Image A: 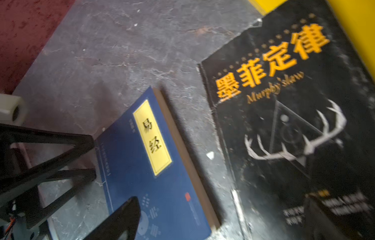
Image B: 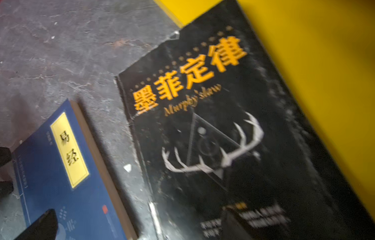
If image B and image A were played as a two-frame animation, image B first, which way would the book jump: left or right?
Right.
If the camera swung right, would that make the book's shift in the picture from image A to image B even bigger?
Yes.
